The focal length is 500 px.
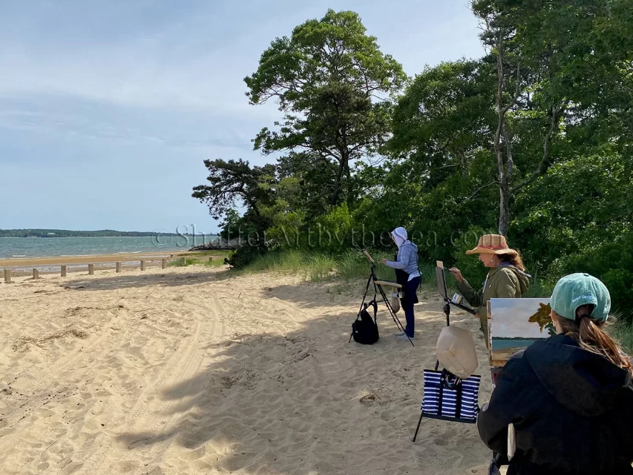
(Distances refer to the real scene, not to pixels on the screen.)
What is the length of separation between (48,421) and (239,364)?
7.91 feet

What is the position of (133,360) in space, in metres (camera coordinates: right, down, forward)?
(-2.66, 1.79, 7.39)

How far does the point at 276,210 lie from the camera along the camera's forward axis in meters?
20.9

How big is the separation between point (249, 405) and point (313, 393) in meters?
0.74

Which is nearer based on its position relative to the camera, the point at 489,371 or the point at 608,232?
the point at 489,371

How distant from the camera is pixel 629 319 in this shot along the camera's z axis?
6703mm

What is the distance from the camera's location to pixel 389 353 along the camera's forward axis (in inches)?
276

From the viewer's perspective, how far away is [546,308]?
2694 millimetres

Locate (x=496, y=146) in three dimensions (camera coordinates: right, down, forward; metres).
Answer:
(3.56, -1.81, 9.87)

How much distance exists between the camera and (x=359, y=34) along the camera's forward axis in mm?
21778

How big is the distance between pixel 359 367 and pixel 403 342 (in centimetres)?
118

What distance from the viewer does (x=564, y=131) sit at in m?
14.3

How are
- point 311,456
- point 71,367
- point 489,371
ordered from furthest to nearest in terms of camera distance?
point 71,367 → point 489,371 → point 311,456

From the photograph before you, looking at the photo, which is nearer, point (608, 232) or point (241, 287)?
point (608, 232)

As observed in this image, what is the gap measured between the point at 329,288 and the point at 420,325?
449 centimetres

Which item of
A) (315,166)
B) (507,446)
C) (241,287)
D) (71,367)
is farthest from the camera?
(315,166)

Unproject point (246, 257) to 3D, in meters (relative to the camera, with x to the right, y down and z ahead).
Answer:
(-2.82, 0.81, 20.44)

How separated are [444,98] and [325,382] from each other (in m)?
11.1

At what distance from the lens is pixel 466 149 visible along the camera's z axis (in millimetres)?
16195

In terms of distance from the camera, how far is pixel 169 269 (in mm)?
25564

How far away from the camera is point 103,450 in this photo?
463cm

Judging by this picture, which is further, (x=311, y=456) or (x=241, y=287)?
(x=241, y=287)

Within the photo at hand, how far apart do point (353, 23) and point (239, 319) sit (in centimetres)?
1659
